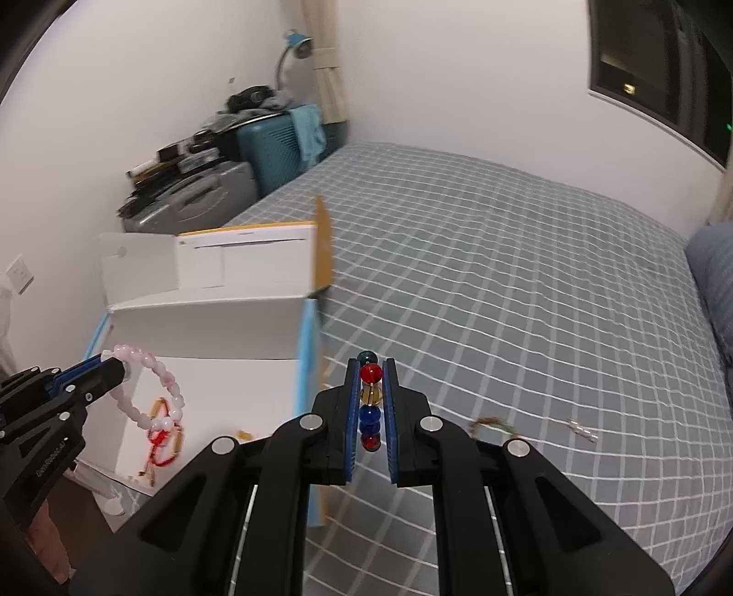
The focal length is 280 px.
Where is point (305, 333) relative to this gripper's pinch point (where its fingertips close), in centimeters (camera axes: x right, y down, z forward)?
(-6.7, -0.3, 13.8)

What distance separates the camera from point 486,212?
2.378 ft

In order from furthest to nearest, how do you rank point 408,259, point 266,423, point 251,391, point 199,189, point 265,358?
point 199,189, point 408,259, point 265,358, point 251,391, point 266,423

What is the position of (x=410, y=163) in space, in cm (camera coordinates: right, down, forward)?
(13.1, -48.0, 91.8)

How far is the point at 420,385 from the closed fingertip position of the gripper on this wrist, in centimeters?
24.3

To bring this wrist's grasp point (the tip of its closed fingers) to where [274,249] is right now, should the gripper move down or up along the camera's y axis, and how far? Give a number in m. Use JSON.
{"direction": "up", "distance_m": 0.132}

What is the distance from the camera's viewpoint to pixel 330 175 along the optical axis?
0.922m

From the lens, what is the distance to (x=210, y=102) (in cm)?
73.7

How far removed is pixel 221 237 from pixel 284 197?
38.3cm

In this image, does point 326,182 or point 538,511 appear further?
point 326,182

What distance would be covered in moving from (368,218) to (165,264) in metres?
0.499

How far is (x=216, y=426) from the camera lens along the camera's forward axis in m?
0.301

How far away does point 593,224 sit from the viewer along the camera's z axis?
64.6 cm

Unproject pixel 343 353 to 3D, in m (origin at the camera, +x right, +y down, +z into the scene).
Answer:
(-0.043, 0.077, 0.394)

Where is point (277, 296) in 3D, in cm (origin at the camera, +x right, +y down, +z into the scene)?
(-10.6, -0.3, 30.0)

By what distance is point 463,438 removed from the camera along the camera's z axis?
0.068 meters

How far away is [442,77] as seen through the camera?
2.581 ft

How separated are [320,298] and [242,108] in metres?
0.841

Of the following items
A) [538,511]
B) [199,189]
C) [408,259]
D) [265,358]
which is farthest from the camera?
[199,189]

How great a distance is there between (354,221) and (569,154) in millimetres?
815

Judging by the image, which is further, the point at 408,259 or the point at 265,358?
the point at 408,259

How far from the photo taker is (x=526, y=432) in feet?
0.948

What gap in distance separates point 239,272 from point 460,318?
16.55 inches

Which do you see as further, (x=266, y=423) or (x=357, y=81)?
(x=357, y=81)

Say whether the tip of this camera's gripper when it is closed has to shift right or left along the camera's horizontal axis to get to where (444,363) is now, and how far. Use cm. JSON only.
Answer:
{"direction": "right", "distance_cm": 9.8}

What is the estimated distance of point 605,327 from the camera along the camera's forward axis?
415 mm

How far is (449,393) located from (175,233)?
78.5cm
